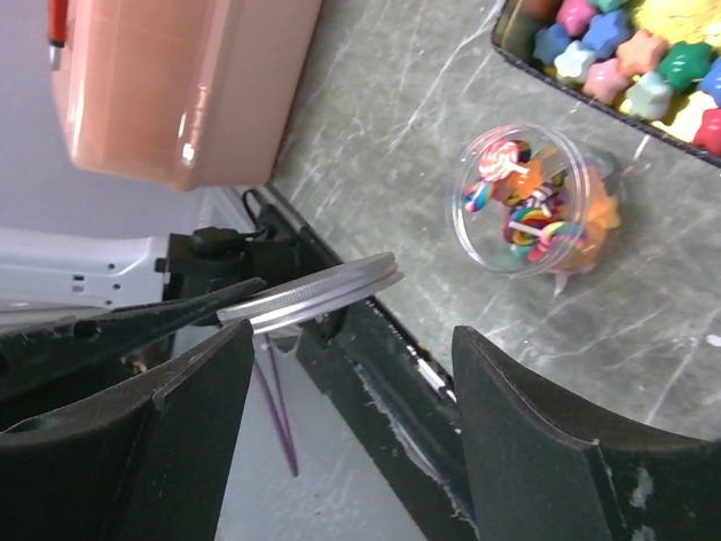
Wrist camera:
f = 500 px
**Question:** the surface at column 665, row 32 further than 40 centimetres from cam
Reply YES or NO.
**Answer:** NO

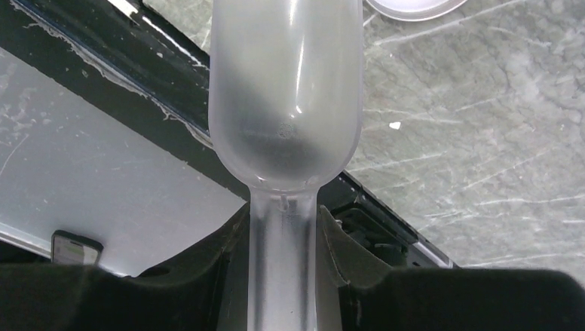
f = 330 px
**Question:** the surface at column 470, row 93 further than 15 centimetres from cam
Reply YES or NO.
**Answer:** YES

